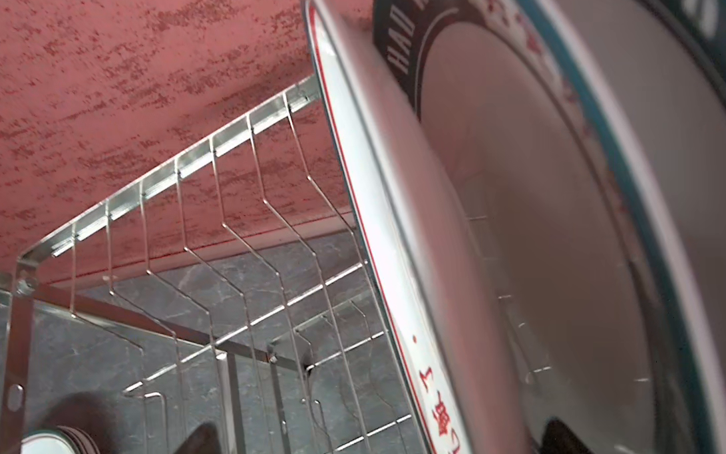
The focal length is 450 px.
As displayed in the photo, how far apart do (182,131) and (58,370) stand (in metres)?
0.46

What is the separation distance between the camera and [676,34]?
0.07 meters

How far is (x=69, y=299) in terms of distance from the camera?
27.5 cm

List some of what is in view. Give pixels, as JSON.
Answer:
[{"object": "upright plates", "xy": [711, 226]}, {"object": "sunburst plate", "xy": [404, 236]}]

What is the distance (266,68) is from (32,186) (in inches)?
13.36

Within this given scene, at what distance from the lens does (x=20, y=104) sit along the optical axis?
0.39 metres

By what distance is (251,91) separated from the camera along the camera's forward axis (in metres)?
0.39

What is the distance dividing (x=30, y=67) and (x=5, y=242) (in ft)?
1.31

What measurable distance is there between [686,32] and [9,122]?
1.688 feet

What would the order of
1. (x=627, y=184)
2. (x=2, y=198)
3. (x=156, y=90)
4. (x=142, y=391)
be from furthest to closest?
(x=142, y=391)
(x=2, y=198)
(x=156, y=90)
(x=627, y=184)

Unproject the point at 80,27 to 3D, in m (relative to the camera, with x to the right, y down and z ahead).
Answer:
(-0.208, -0.137, 0.325)

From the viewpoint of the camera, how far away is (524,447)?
0.232 feet

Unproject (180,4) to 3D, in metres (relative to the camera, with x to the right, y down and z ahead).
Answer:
(-0.130, -0.147, 0.313)

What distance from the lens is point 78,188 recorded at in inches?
20.59

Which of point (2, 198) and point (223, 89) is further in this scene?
point (2, 198)

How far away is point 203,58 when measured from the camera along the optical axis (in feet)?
1.17

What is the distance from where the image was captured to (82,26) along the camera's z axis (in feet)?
1.06

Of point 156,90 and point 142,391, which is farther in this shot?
point 142,391
